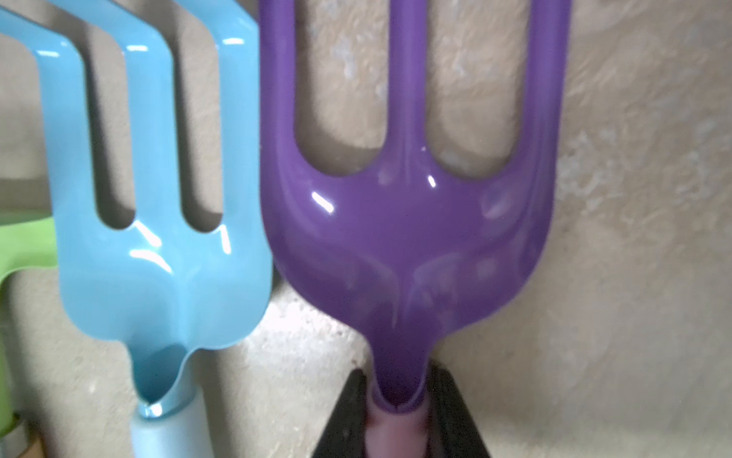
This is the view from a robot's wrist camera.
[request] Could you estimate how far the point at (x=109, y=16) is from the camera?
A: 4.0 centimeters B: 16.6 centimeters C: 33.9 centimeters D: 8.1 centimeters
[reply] D
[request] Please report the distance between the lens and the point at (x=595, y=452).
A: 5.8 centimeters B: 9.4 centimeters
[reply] B
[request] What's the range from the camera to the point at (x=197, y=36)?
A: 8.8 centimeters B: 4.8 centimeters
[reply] A
